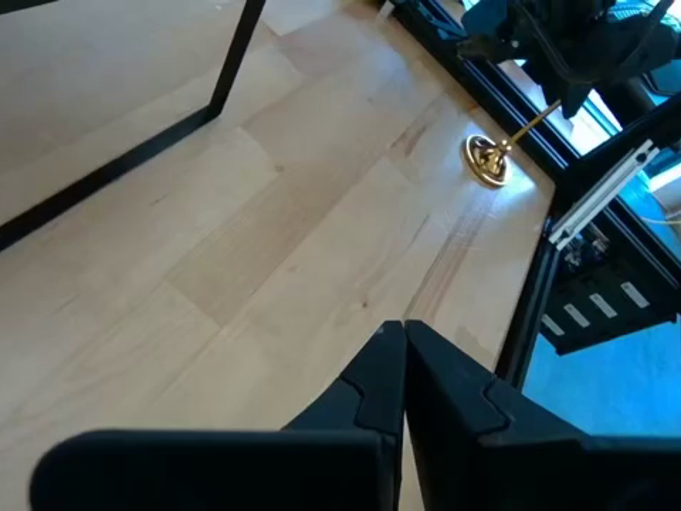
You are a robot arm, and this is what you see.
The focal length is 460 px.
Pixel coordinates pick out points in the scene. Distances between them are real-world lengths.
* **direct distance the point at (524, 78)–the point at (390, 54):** 23 centimeters
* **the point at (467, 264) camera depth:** 42 centimeters
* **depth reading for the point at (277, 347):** 29 centimeters
